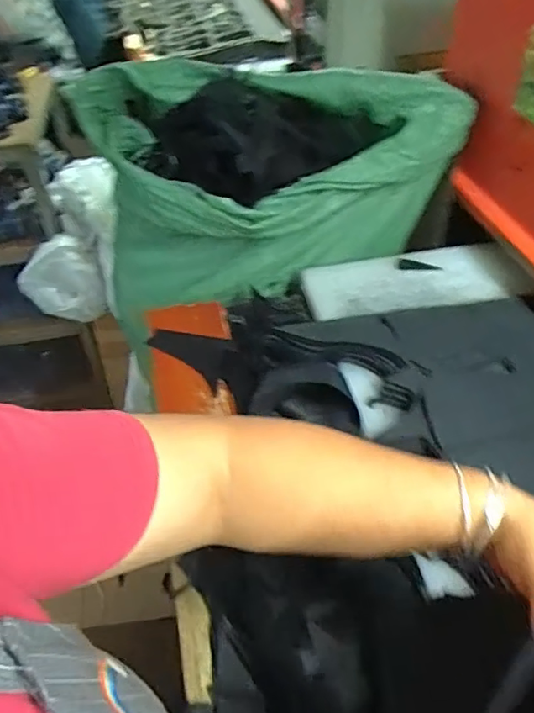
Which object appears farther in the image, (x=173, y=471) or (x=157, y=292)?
(x=157, y=292)

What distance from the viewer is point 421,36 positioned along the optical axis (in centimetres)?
148.6

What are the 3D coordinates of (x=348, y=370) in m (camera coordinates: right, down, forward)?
(0.106, 0.018, 0.736)

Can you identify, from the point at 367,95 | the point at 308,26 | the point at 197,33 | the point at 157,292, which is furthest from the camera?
the point at 197,33

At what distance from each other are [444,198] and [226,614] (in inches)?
28.59

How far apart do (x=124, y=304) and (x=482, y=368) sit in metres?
0.652

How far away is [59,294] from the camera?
1389 mm

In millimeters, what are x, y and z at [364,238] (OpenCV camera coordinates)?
(163, -197, 945)

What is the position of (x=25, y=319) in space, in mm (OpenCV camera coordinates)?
(-683, -106, 1602)

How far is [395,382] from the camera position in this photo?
68.6cm

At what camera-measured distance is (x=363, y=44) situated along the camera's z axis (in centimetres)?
146.8

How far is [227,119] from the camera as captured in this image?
0.821m

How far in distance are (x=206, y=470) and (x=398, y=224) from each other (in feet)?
2.253

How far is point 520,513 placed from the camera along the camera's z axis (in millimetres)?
358

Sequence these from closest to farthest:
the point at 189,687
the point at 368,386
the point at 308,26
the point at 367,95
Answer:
the point at 189,687, the point at 368,386, the point at 367,95, the point at 308,26

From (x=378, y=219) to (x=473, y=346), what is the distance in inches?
11.77

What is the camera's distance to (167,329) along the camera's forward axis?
823mm

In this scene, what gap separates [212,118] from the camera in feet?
2.694

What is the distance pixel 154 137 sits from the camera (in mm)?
885

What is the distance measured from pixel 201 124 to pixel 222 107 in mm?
38

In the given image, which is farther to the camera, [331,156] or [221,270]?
[221,270]

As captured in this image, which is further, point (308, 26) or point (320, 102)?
point (308, 26)

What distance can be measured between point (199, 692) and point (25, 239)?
1.307m
